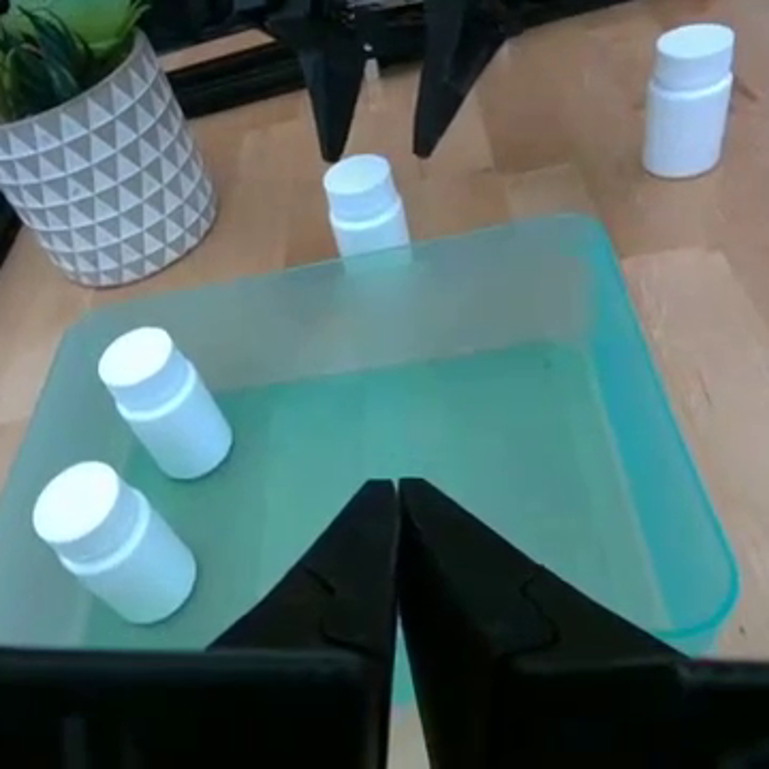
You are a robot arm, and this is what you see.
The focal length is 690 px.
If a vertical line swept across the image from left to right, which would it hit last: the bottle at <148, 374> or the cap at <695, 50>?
The cap
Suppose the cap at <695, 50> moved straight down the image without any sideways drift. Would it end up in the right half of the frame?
Yes
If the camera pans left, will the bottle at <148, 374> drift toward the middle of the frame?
Yes
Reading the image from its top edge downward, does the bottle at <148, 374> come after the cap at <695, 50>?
Yes
